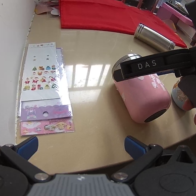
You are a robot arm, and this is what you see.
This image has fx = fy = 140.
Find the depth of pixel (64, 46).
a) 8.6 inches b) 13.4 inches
b
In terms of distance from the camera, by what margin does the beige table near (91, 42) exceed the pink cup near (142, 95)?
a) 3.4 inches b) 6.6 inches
b
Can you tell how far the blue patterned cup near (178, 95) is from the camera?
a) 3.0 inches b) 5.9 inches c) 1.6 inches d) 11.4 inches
d
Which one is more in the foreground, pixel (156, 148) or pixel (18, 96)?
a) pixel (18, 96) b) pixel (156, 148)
b
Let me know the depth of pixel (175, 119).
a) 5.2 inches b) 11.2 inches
b
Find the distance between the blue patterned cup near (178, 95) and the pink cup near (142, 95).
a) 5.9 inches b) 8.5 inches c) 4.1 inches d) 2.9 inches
a
